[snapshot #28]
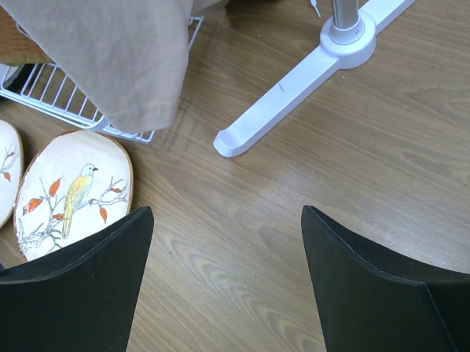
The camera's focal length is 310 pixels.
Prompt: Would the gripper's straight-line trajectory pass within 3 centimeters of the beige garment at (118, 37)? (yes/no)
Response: No

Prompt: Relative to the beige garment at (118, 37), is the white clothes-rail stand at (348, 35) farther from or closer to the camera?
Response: Farther

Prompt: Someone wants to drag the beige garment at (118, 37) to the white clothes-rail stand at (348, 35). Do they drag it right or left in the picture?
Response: Right

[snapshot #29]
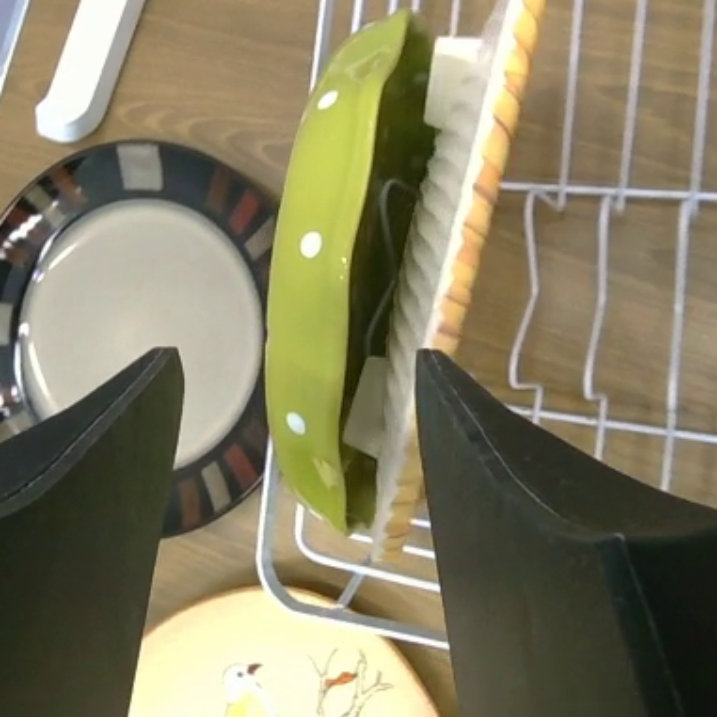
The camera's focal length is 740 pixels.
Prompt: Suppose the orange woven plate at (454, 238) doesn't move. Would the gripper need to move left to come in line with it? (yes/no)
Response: No

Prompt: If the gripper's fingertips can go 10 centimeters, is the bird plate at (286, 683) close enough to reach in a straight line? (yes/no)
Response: No

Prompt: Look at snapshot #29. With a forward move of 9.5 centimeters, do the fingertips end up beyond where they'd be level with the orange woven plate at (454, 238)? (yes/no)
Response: Yes

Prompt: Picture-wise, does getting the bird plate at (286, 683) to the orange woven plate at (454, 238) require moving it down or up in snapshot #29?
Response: Up

